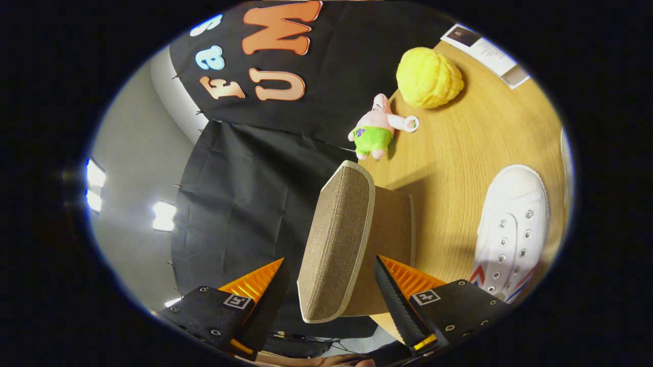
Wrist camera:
What's the distance to the box lid at pixel (336, 239) from the camera position? [cm] Roughly is fine. -> 17
Which has the larger depth value, the surface at (419, 209) or the plush at pixel (375, 130)? -> plush at pixel (375, 130)
What's the distance from my viewpoint to the surface at (424, 229)? [cm] Roughly is fine. -> 26
How far off is the surface at (435, 175) from whoever took this picture? [cm] Roughly is fine. -> 26
Find which of the surface at (437, 100) and the surface at (265, 95) lies farther from the camera. -> surface at (265, 95)
